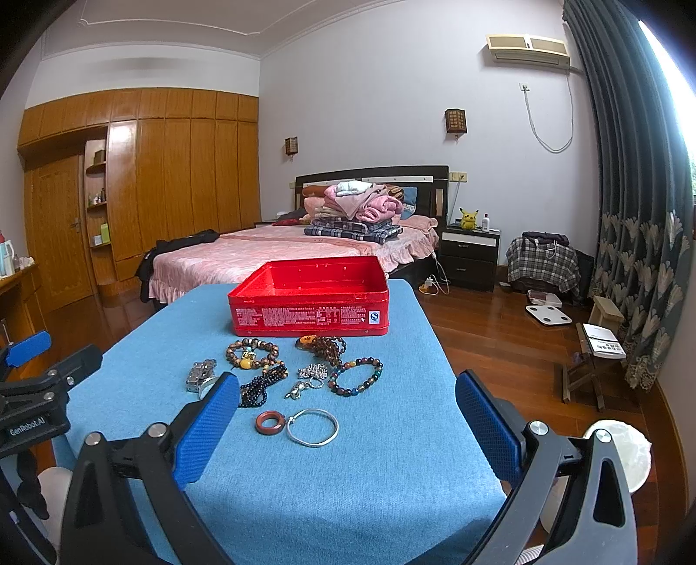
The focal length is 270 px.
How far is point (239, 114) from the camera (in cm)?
299.6
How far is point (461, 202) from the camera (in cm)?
220.8
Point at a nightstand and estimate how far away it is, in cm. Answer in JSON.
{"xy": [469, 252], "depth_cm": 193.4}
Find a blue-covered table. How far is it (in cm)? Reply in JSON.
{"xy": [370, 477], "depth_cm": 17.3}
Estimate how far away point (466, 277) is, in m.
2.008
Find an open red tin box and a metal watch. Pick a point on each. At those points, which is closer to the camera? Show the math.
Open red tin box: pixel (311, 299), depth ≈ 37.1 cm
Metal watch: pixel (201, 372), depth ≈ 28.1 cm
Depths: 28.1 < 37.1
Answer: metal watch
